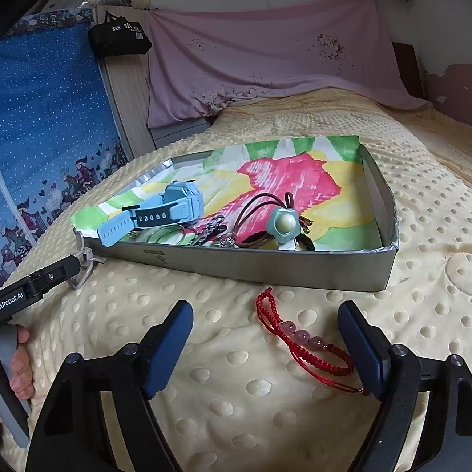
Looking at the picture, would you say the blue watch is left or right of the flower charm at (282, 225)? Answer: Left.
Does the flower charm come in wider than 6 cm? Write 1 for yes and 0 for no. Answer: 0
